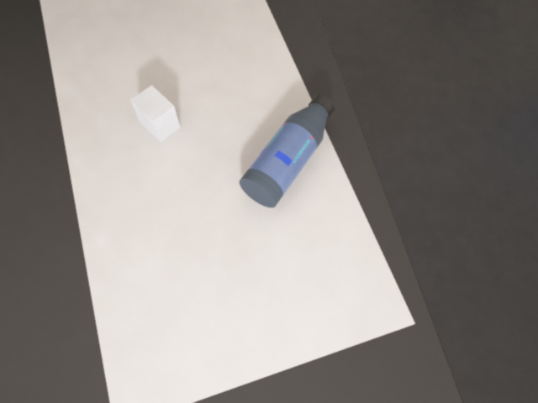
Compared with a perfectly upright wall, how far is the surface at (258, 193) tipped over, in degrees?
roughly 0°
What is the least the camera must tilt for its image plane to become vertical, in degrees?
roughly 64°
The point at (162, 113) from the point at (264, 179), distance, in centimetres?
roughly 15 cm
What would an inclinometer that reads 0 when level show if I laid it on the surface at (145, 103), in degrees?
roughly 0°
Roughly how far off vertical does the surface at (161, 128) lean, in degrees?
roughly 0°
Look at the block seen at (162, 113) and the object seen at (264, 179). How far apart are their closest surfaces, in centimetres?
roughly 12 cm
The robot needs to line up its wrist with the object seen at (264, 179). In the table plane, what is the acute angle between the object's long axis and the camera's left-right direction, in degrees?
roughly 57°
